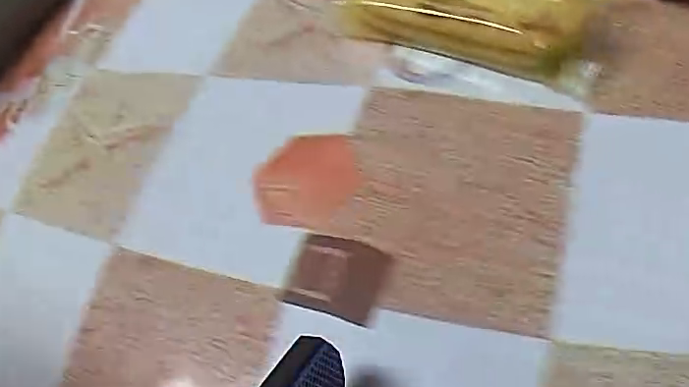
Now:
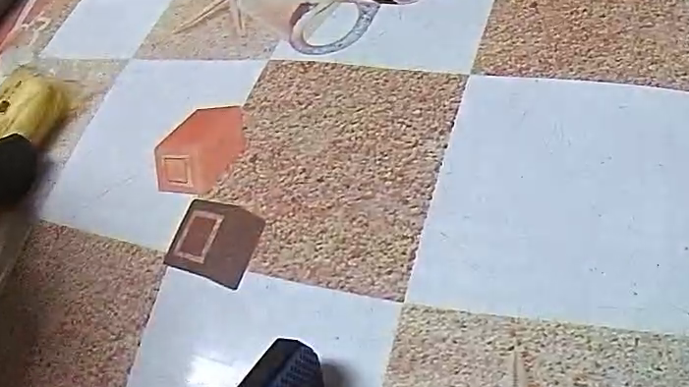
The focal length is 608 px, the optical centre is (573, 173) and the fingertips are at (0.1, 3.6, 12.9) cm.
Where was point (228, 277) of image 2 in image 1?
[359, 315]
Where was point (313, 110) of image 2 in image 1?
[427, 143]
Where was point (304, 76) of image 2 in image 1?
[412, 106]
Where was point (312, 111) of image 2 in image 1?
[427, 144]
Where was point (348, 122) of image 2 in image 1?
[468, 157]
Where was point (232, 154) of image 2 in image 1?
[345, 187]
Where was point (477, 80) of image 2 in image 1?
[594, 118]
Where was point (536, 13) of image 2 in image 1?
[641, 50]
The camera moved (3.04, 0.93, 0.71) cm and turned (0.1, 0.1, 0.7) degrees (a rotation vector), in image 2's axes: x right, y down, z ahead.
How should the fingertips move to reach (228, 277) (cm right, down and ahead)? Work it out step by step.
Match in image 1: (359, 315)
Lens distortion: too large to triangulate
Depth ~ 12.2 cm
Right of the camera ~ -7.9 cm
Down from the camera ~ 2.4 cm
Offset = (right, down, depth) - fingertips = (-7.9, 2.4, 12.2) - (0.1, 3.6, 12.9) = (-8.0, -1.2, -0.7) cm
Would the fingertips close on that exact spot? no
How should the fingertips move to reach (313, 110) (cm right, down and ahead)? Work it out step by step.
Match in image 1: (427, 143)
Lens distortion: too large to triangulate
Depth ~ 15.0 cm
Right of the camera ~ -6.9 cm
Down from the camera ~ -1.7 cm
Offset = (right, down, depth) - fingertips = (-6.9, -1.7, 15.0) - (0.1, 3.6, 12.9) = (-7.0, -5.3, 2.1) cm
Would the fingertips close on that exact spot? no
